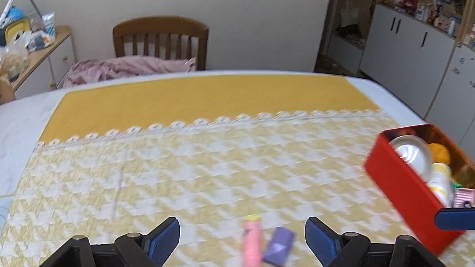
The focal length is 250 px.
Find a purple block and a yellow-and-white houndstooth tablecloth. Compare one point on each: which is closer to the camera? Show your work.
Purple block: pixel (279, 247), depth ≈ 22.7 cm
Yellow-and-white houndstooth tablecloth: pixel (185, 173), depth ≈ 30.3 cm
Depths: 22.7 < 30.3
Closer: purple block
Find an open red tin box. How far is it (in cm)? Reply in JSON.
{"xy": [402, 196], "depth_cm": 27.4}
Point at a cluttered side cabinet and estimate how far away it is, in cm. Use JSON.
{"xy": [41, 52], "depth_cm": 59.2}
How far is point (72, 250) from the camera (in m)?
0.079
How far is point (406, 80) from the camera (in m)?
1.851
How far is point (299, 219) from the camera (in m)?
0.269
